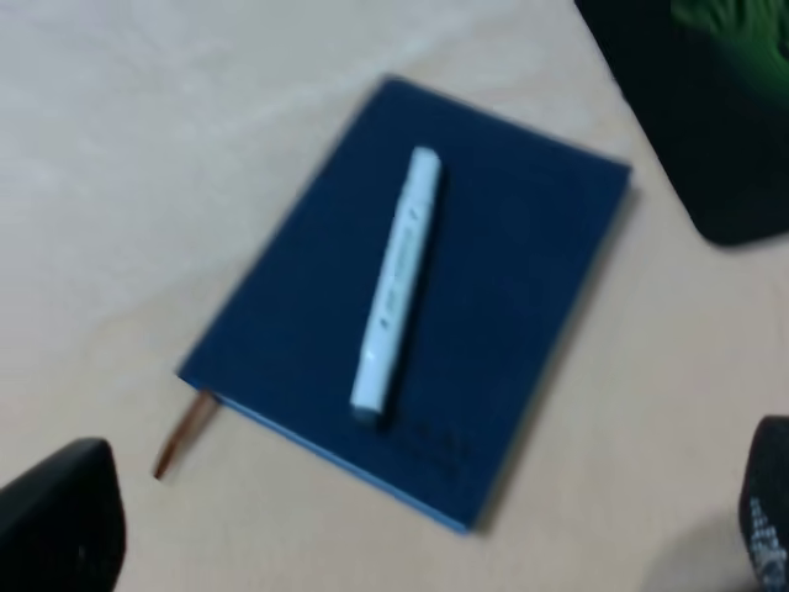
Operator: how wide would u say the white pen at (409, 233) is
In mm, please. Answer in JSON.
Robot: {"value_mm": 17}
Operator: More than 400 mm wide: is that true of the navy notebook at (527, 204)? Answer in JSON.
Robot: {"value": false}
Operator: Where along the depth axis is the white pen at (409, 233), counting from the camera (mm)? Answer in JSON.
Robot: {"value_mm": 362}
